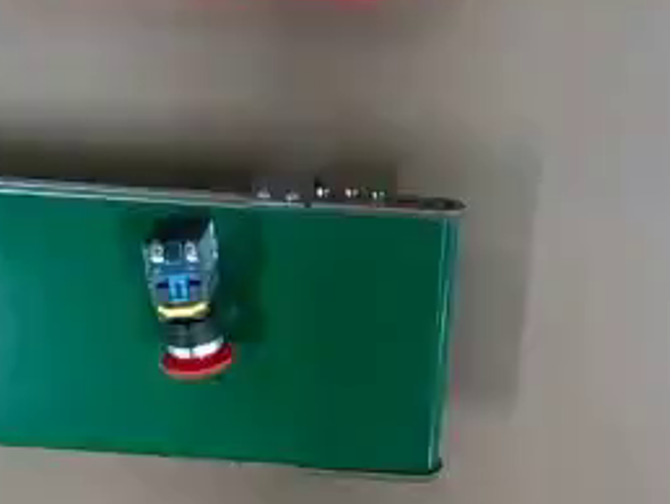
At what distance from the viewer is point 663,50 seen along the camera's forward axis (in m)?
0.557

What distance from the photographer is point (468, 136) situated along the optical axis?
580 millimetres

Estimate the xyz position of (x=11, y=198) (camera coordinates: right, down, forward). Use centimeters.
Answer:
(-17.0, -2.9, 53.9)

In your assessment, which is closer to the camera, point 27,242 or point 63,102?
point 27,242

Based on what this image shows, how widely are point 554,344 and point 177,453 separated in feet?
0.767

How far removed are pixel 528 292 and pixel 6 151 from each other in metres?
0.322

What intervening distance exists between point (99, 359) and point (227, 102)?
0.528 ft

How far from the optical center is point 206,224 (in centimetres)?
52.6

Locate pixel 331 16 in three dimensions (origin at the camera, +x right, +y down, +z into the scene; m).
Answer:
(-0.002, -0.133, 0.562)

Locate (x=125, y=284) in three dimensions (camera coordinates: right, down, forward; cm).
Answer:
(-11.2, 1.7, 55.0)

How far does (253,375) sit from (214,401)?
27mm

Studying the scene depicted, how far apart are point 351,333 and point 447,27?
0.590 ft

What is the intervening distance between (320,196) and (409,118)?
8.2cm

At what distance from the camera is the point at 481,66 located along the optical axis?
1.857 ft

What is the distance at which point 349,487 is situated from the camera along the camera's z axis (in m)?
0.660

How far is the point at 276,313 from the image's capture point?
0.550m

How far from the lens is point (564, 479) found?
2.131 feet

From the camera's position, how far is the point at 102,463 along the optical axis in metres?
0.664

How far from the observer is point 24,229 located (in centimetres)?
54.4
